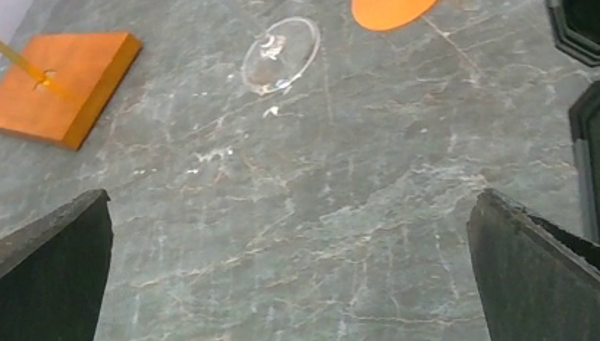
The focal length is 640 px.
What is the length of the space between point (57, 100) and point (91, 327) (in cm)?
50.9

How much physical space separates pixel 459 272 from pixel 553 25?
11.9 cm

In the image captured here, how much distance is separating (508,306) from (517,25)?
267mm

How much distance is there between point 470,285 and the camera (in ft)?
0.965

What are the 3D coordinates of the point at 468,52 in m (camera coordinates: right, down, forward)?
(0.098, -0.069, 0.365)

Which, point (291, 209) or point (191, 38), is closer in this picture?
point (291, 209)

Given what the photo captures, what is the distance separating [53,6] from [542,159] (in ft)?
2.264

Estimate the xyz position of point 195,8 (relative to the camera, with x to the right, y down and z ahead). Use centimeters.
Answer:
(-9.6, -15.0, 57.8)

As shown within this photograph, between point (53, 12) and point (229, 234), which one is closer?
point (229, 234)

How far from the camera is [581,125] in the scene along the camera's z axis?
0.245 metres

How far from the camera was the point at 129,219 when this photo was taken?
18.51 inches

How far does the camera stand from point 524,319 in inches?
4.52

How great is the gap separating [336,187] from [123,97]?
0.278 m

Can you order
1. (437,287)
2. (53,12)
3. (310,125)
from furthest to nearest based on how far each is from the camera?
(53,12)
(310,125)
(437,287)

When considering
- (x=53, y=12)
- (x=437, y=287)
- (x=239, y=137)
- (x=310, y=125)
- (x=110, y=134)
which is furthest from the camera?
(x=53, y=12)

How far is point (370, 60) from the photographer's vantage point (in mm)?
407

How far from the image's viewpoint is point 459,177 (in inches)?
12.86

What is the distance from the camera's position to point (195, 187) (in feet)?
1.456

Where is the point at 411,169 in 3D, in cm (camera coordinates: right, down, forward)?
(6.1, -0.1, 34.6)

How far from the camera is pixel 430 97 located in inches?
14.34

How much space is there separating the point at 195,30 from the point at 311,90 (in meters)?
0.179

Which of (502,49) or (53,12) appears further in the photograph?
(53,12)

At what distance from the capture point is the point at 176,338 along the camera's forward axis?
38.3 cm
